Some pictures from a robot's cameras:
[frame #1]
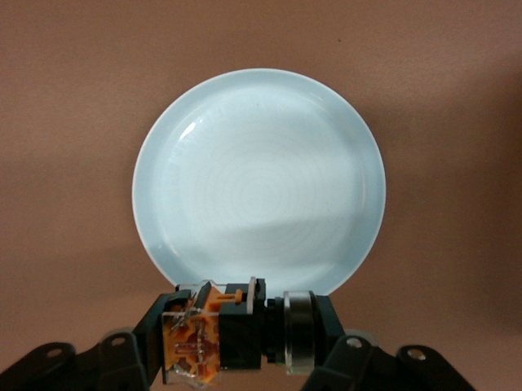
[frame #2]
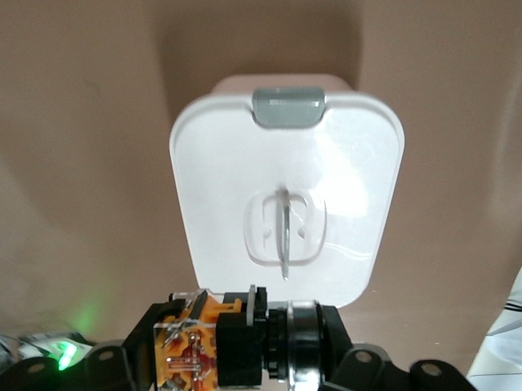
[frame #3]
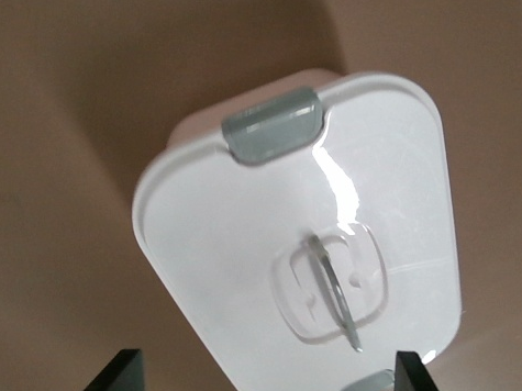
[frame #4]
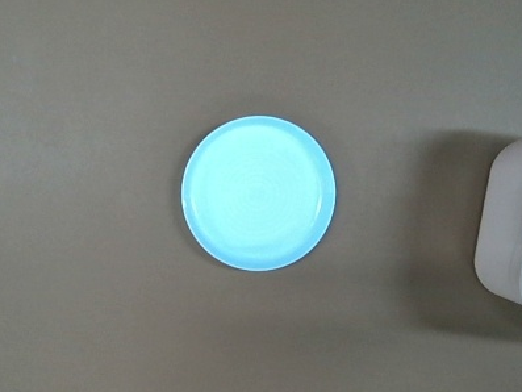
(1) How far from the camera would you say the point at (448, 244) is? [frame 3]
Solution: The camera is 14.3in from the point at (448, 244).
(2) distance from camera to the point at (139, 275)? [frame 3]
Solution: 19.6in, roughly.
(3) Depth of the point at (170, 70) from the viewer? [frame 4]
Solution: Looks like 24.5in.
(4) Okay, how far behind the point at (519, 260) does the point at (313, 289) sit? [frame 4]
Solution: By about 3.5in.
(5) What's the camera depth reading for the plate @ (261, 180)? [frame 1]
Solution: It's roughly 9.6in from the lens.
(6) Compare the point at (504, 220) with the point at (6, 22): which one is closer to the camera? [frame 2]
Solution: The point at (6, 22) is the nearer one.
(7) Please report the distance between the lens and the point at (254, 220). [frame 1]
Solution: Roughly 9.9in.
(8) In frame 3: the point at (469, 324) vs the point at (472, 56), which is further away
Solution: The point at (469, 324) is more distant.
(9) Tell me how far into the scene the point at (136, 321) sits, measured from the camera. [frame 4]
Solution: It's about 24.1in away.
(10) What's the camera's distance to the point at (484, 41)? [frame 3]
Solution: Roughly 17.4in.
